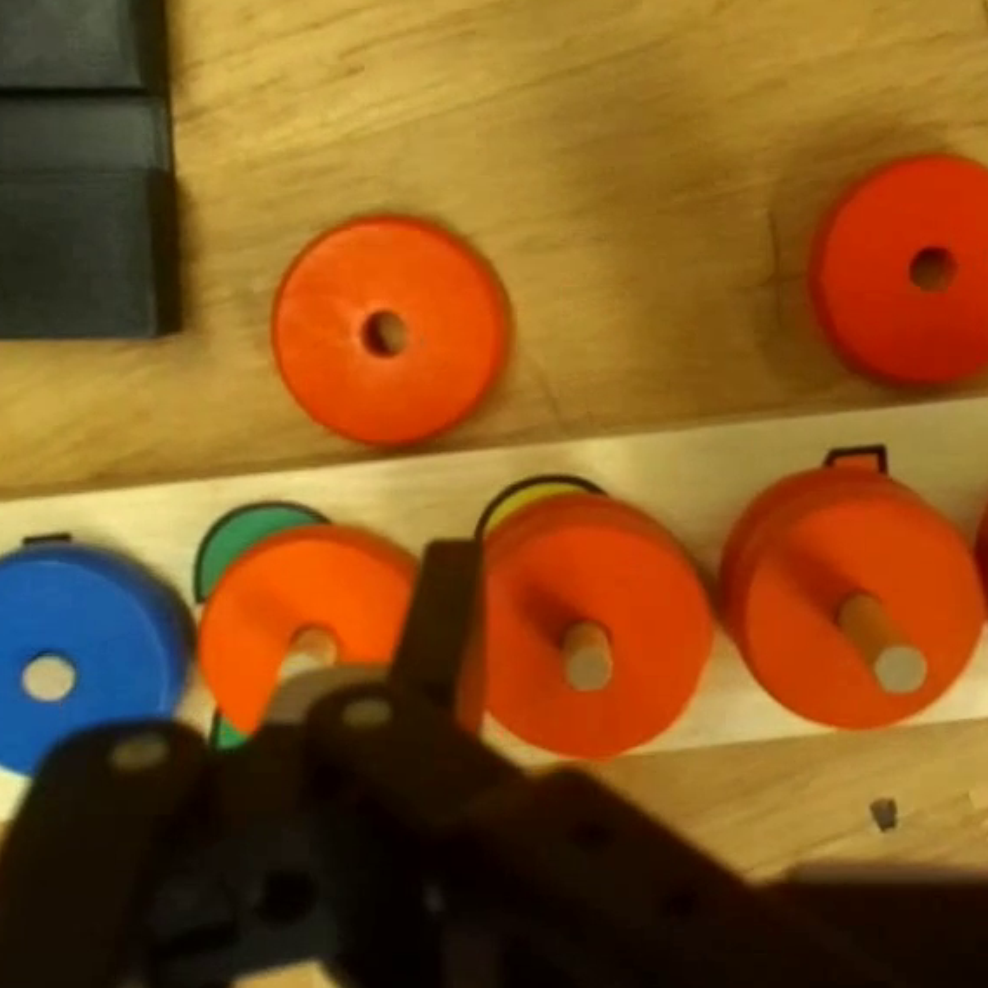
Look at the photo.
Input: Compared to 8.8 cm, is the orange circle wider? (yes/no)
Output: no
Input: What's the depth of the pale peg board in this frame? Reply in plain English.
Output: Seen from the camera, the pale peg board lies at a depth of 20.5 cm.
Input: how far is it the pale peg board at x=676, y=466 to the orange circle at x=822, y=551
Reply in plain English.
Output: A straight line from the pale peg board to the orange circle would be 2.8 cm long.
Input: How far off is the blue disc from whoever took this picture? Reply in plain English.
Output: The blue disc sits 19.5 cm from the camera.
